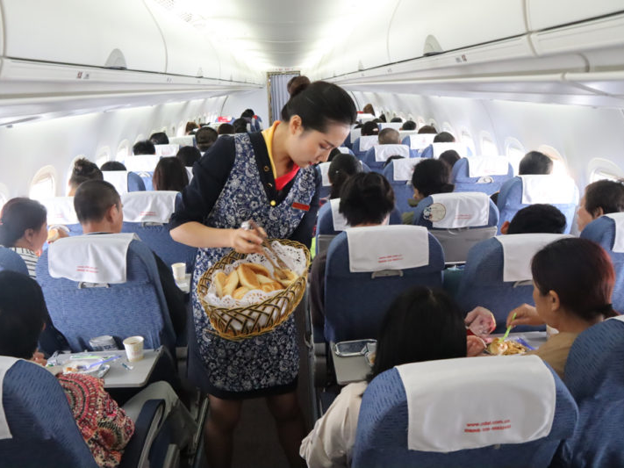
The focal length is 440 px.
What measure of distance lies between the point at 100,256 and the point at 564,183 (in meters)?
4.01

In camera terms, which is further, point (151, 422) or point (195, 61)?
point (195, 61)

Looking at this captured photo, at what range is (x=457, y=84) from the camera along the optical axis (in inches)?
154

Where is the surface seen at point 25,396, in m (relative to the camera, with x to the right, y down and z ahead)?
(-0.67, 0.38, 1.01)

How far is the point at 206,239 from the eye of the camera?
1590 millimetres

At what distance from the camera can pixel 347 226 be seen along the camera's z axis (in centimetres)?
286

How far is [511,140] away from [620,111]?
257cm

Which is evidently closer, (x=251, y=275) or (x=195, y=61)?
(x=251, y=275)

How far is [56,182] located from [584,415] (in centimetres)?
599

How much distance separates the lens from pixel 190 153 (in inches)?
227

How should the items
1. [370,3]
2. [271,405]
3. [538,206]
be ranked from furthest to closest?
[370,3], [538,206], [271,405]

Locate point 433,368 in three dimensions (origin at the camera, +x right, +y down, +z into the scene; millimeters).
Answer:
(285, 316, 1037)

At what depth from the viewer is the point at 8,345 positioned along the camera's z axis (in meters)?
1.49

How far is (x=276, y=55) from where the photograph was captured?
39.4 ft

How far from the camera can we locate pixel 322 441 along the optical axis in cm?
134

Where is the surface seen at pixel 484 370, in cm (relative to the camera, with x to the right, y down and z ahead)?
(40, 32, 102)

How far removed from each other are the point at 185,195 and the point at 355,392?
94cm

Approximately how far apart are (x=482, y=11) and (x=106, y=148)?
6296mm

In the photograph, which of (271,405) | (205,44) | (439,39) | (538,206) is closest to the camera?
(271,405)

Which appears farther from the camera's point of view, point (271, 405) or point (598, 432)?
point (271, 405)

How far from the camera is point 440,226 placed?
3.37 metres

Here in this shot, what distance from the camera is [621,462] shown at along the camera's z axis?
4.61ft

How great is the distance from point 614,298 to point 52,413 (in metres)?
2.55
